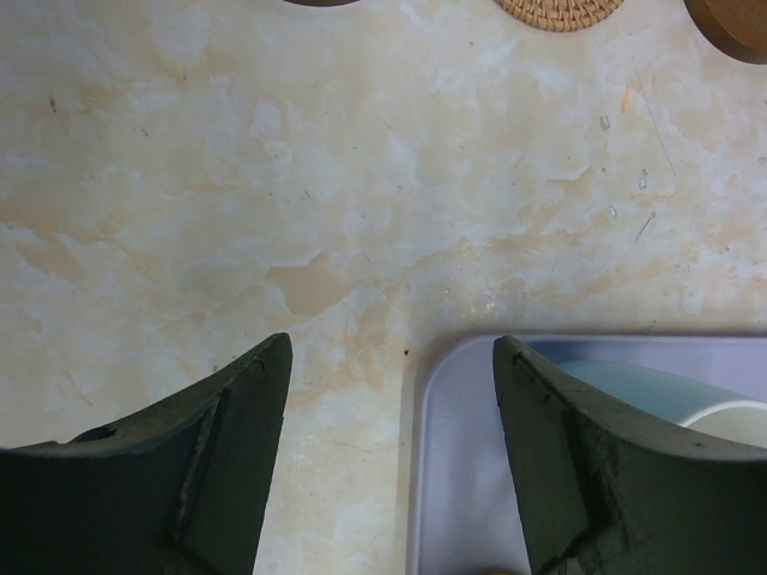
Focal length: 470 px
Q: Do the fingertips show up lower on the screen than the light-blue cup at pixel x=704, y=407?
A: No
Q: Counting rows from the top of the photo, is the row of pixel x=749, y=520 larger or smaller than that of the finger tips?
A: Larger
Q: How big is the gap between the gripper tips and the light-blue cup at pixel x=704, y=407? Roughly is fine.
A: Around 10 centimeters
